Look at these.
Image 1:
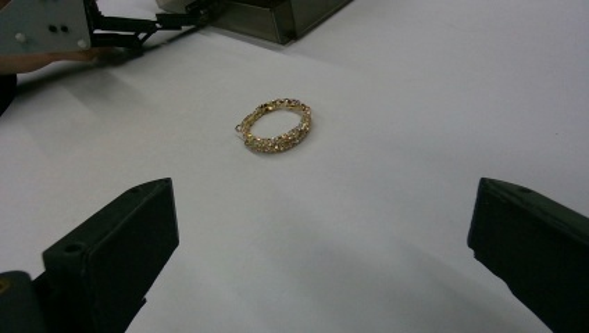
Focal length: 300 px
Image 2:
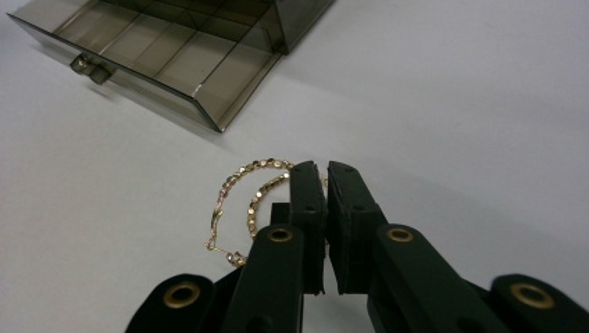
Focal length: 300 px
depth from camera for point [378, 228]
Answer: Roughly 71 millimeters.
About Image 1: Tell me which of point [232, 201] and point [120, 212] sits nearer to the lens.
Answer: Point [120, 212], by the look of it.
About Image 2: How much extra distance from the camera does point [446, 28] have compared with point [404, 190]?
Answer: Approximately 45 millimeters.
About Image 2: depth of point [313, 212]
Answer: About 73 millimeters.
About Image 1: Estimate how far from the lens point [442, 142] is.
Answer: I'd say 159 millimeters.
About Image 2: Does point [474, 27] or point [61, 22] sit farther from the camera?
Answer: Point [61, 22] is further.
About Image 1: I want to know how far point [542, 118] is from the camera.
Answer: The camera is 156 millimeters from point [542, 118].
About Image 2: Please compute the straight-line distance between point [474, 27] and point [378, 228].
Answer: Approximately 169 millimeters.
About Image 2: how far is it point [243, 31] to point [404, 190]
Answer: Approximately 141 millimeters.
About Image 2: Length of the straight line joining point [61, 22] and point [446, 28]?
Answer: About 322 millimeters.
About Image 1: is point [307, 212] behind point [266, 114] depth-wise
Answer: nope
